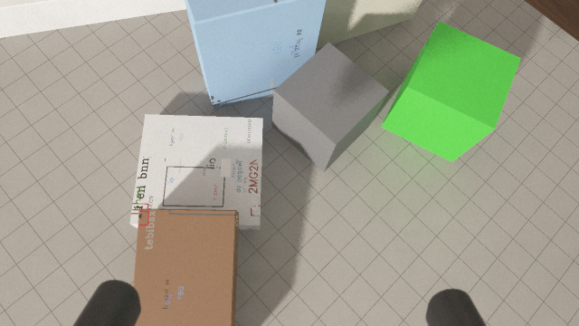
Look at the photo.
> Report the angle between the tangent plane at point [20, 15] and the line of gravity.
approximately 0 deg
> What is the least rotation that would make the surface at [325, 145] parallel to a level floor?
approximately 90 deg
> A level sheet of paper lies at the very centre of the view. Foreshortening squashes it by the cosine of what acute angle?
approximately 21 deg
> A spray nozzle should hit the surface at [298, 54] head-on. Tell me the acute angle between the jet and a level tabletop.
approximately 0 deg
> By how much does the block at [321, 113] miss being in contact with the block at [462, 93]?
approximately 8 mm
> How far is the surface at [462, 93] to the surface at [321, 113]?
approximately 75 mm
